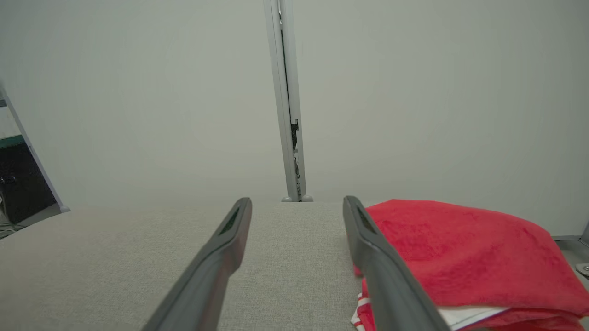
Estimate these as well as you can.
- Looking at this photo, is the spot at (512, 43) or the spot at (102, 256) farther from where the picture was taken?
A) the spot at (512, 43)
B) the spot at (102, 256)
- A
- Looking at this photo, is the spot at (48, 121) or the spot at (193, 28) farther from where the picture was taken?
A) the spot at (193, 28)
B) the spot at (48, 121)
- B
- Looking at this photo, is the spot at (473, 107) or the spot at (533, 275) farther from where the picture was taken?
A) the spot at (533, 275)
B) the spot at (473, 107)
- B
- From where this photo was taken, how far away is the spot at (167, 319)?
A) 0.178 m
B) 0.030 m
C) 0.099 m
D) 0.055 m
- D
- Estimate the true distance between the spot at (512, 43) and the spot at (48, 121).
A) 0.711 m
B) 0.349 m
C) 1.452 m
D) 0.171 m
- C
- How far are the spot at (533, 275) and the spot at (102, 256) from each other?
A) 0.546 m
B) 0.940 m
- A
